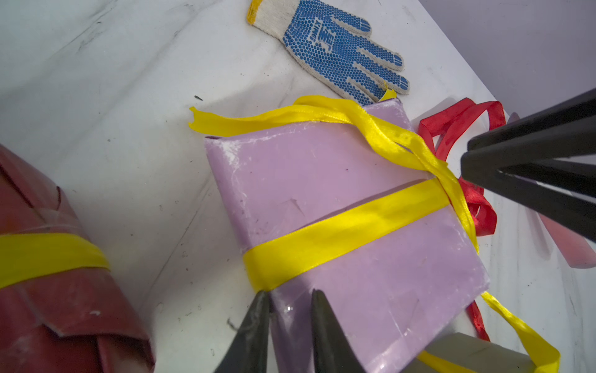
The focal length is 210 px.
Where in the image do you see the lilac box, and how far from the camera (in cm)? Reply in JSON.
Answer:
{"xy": [339, 180], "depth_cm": 11.9}

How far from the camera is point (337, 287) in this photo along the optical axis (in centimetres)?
10.1

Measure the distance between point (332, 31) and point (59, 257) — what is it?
12.48 inches

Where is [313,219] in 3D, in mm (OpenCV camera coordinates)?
(10, 17, 107)

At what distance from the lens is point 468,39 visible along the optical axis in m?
0.41

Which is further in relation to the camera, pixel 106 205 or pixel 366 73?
pixel 366 73

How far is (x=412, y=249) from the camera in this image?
120mm

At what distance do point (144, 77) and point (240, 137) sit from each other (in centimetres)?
14.1

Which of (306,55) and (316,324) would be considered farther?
(306,55)

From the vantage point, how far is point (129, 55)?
0.609 feet

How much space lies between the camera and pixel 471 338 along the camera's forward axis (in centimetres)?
18.2

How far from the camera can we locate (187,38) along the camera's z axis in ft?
0.69

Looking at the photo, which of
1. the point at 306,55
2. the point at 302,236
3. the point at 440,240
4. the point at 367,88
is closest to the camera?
the point at 302,236

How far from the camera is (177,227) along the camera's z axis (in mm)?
158

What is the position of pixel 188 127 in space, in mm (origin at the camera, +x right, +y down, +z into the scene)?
(-91, -46, 183)

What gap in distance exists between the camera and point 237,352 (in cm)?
6.3

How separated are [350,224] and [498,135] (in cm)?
9.9

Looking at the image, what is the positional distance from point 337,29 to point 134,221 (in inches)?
11.80
